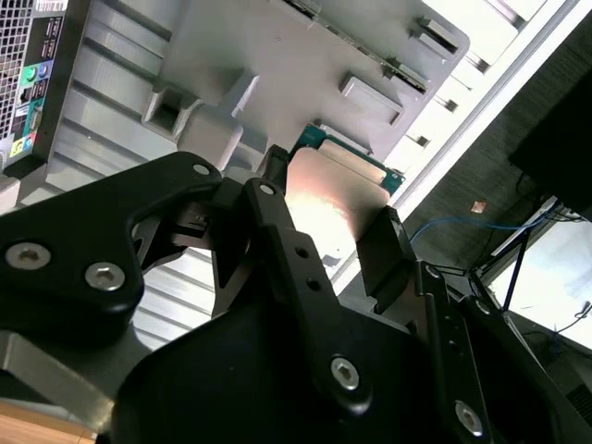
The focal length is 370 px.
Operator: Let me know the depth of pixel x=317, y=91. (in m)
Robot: 0.3
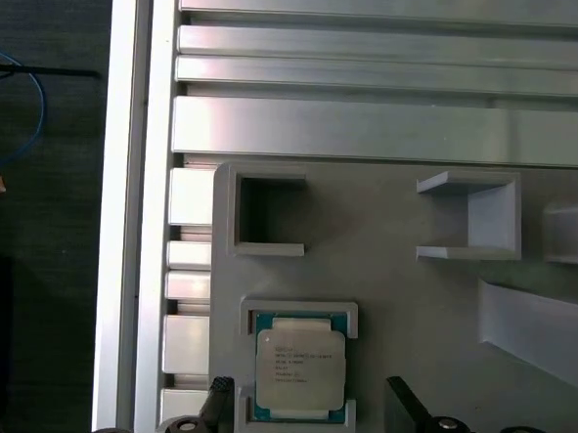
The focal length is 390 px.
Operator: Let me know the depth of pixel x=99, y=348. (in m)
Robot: 0.2
